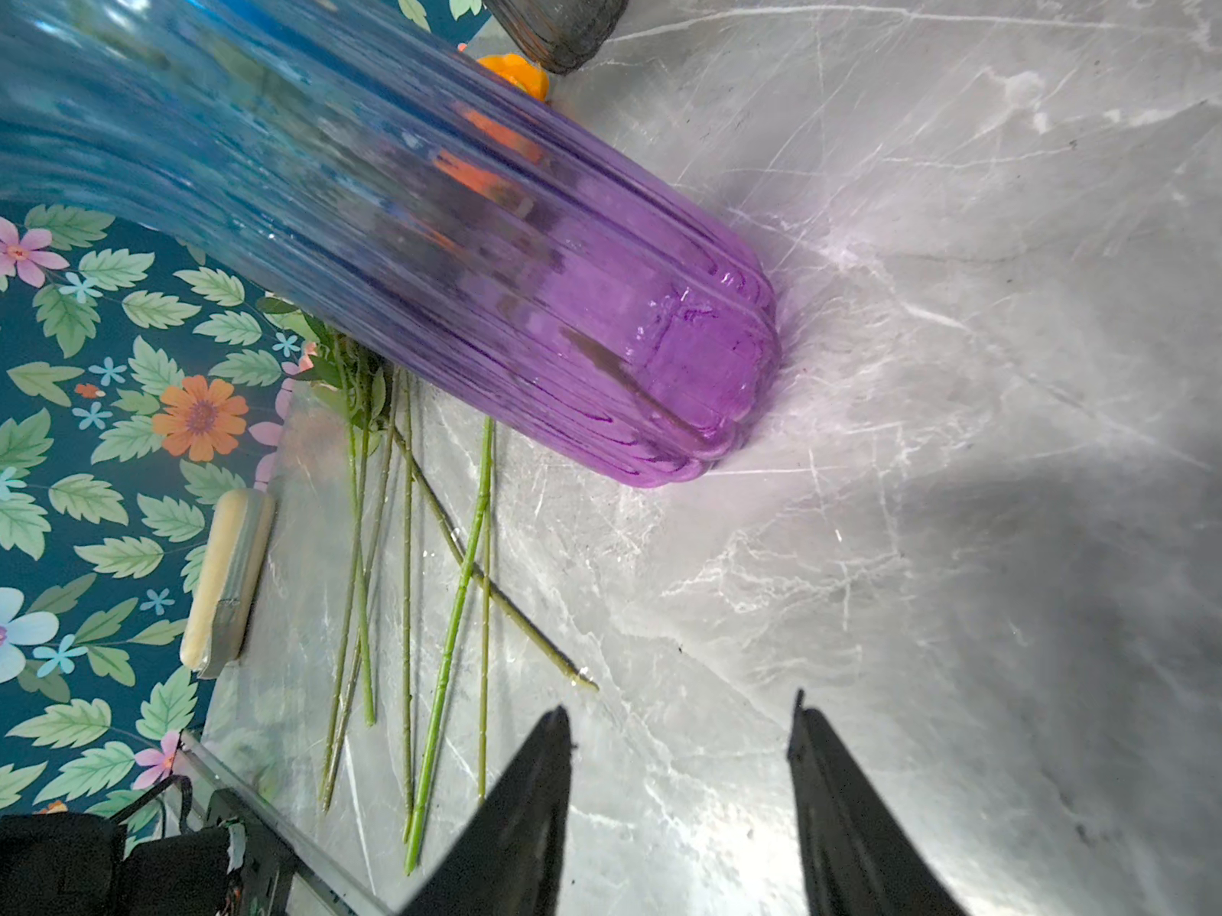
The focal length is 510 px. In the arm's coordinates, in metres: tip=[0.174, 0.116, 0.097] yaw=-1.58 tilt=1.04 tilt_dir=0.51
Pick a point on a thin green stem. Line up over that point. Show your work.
Thin green stem: at (482, 503)
Spot straight below the gripper: (860, 702)
Offset right in the image ≈ -0.217 m
Offset up in the image ≈ 0.096 m
Image right, in the arm's axes = (cos(yaw), sin(yaw)) = (cos(-1.58), sin(-1.58)) = (-0.009, -1.000)
Image up, in the arm's axes = (-sin(yaw), cos(yaw)) = (1.000, -0.009)
Move = offset right × image right + offset up × image up = -0.217 × (-0.009, -1.000) + 0.096 × (1.000, -0.009) = (0.098, 0.216) m
Goal = tip + move = (0.174, 0.116) + (0.098, 0.216) = (0.272, 0.332) m
Length of the move = √(0.098² + 0.216²) = 0.237 m
Lined up before the move (within 0.02 m)? 0.237 ≥ 0.02, so no
